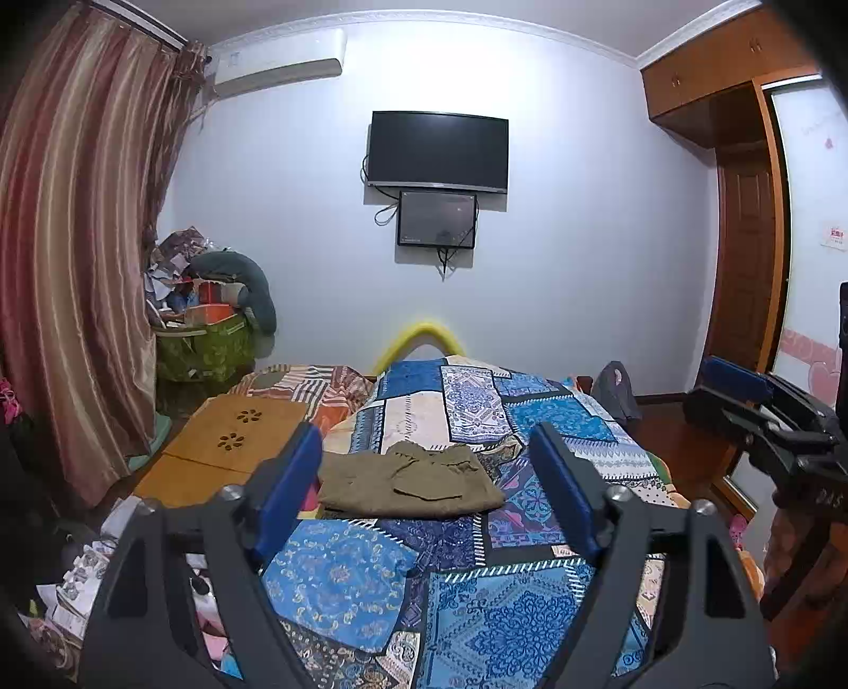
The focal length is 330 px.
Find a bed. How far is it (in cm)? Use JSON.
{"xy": [530, 610], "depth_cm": 26.7}
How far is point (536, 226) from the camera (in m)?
1.665
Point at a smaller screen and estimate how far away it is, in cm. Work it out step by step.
Location: (438, 220)
Edge pixels: (398, 217), (475, 221)
Apparent span = sqrt((475 - 398)^2 + (221 - 217)^2) = 77 px
Real span: about 39.2 cm
Depth = focal length * real span / apparent span = 330 * 39.2 / 77 = 168.0 cm
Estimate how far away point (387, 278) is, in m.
1.733
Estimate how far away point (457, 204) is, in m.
1.561
